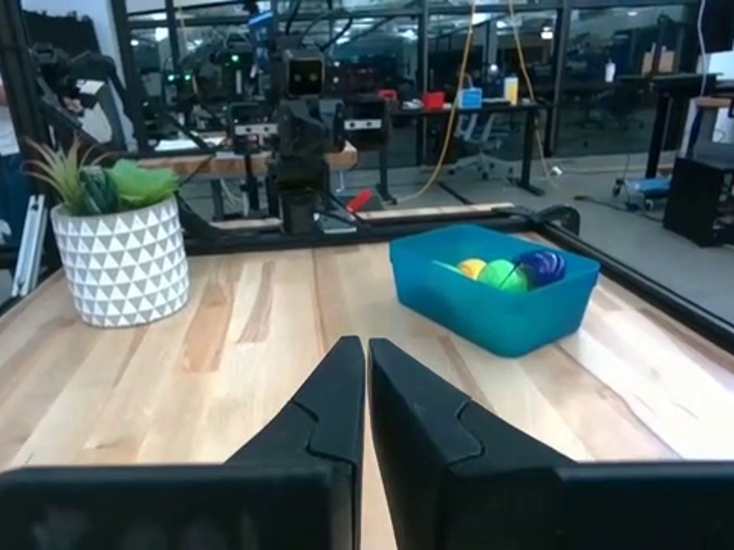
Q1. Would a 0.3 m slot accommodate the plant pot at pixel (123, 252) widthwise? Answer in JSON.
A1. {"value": true}

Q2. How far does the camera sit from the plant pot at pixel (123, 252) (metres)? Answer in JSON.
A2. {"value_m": 0.51}

